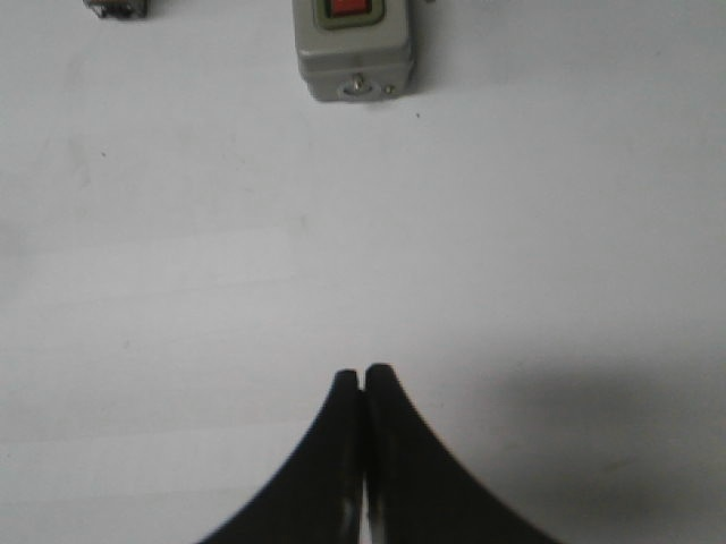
22cm — is the spot at pixel x=388, y=158 closer than that to the camera?
a: Yes b: No
Answer:
b: No
From this vantage point, how far off is the spot at pixel x=633, y=87?
a: 16cm b: 31cm
Answer:
b: 31cm
depth of the spot at pixel x=433, y=287
a: 30cm b: 17cm c: 52cm d: 10cm
Answer:
a: 30cm
Let me know the depth of the spot at pixel x=635, y=181.
a: 14cm b: 30cm
Answer:
b: 30cm
